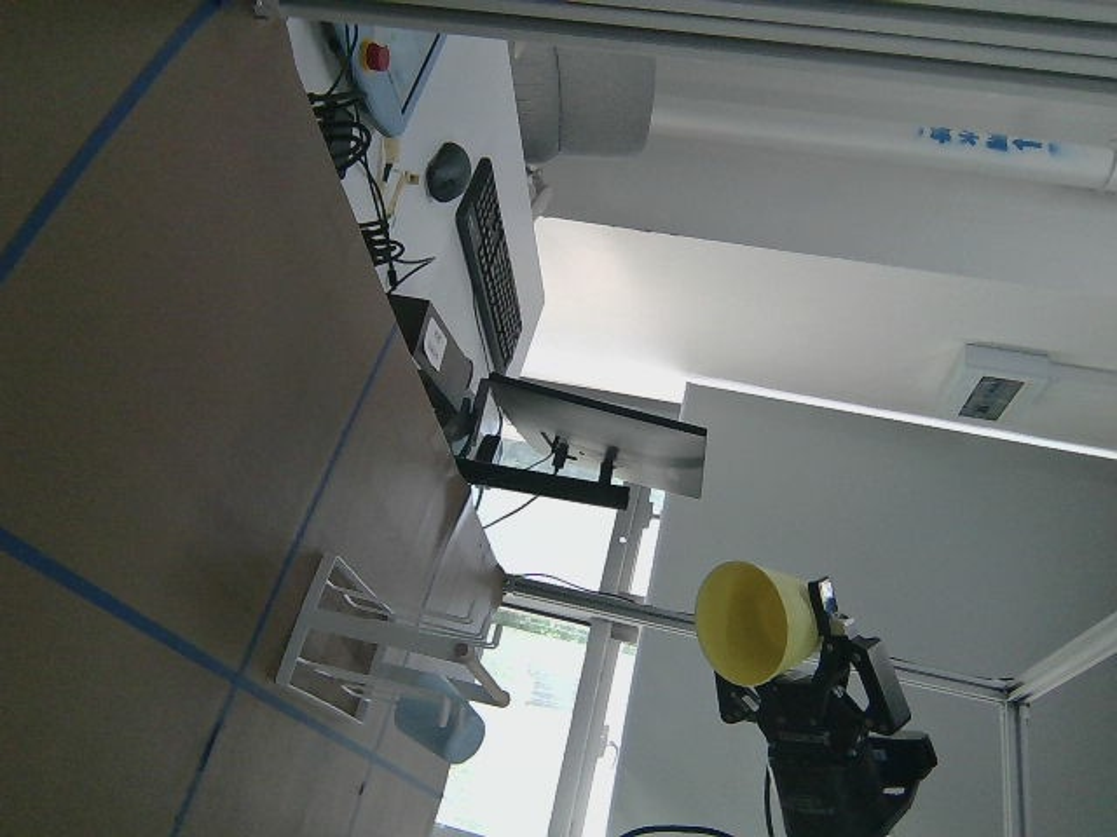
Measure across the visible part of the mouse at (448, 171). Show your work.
Real span ≈ 8.5 cm
Edge pixels: (435, 199), (460, 149)
Span in pixels = √((460 − 435)² + (199 − 149)²) = 56 px
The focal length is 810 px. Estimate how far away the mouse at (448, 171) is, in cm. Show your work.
Distance = focal length × real span / span in pixels = 810 × 8.5 / 56 = 122.9 cm
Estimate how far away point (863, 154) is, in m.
2.363
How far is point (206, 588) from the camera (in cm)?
63.7
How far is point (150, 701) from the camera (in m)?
0.593
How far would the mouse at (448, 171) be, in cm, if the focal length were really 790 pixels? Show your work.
Distance = focal length × real span / span in pixels = 790 × 8.5 / 56 = 119.9 cm
